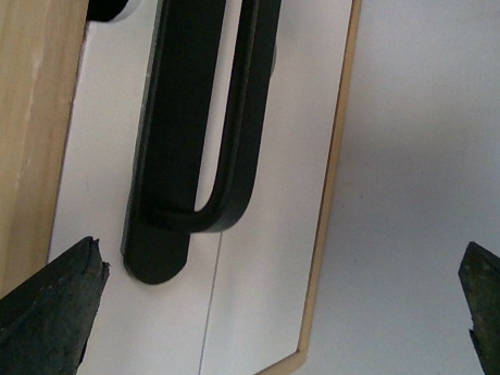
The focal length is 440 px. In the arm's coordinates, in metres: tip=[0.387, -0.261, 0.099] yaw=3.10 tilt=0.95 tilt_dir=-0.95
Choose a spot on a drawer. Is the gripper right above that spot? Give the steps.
Drawer: at (110, 157)
Spot straight below the gripper: (462, 254)
Error right in the image ≈ -0.055 m
Error up in the image ≈ 0.028 m
Image right, in the arm's axes = (cos(yaw), sin(yaw)) = (cos(3.10), sin(3.10)) = (-0.999, 0.042)
Image up, in the arm's axes = (-sin(yaw), cos(yaw)) = (-0.042, -0.999)
Move = error right × image right + error up × image up = -0.055 × (-0.999, 0.042) + 0.028 × (-0.042, -0.999) = (0.054, -0.030) m
Goal = tip + move = (0.387, -0.261) + (0.054, -0.030) = (0.441, -0.291) m
Length of the move = √(0.054² + (-0.030)²) = 0.062 m
Lined up (within 0.02 m)? 0.062 ≥ 0.02, so no
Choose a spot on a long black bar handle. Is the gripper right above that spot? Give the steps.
Long black bar handle: at (204, 70)
Spot straight below the gripper: (462, 254)
Error right in the image ≈ -0.044 m
Error up in the image ≈ 0.062 m
Image right, in the arm's axes = (cos(yaw), sin(yaw)) = (cos(3.10), sin(3.10)) = (-0.999, 0.042)
Image up, in the arm's axes = (-sin(yaw), cos(yaw)) = (-0.042, -0.999)
Move = error right × image right + error up × image up = -0.044 × (-0.999, 0.042) + 0.062 × (-0.042, -0.999) = (0.041, -0.064) m
Goal = tip + move = (0.387, -0.261) + (0.041, -0.064) = (0.428, -0.325) m
Length of the move = √(0.041² + (-0.064)²) = 0.076 m
Lined up (within 0.02 m)? 0.076 ≥ 0.02, so no
